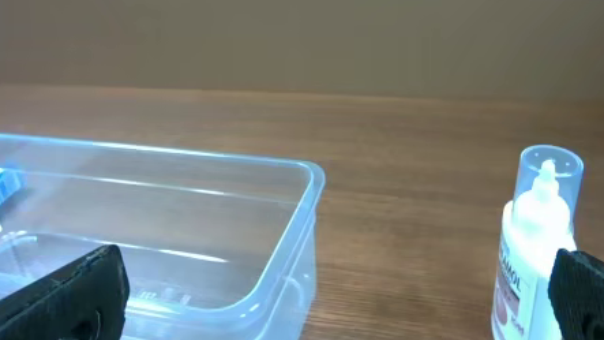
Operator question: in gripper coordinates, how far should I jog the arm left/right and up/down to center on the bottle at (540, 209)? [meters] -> Right 0.10 meters; down 0.07 meters.
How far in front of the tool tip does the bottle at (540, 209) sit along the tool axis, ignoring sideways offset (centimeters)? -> Approximately 11 centimeters.
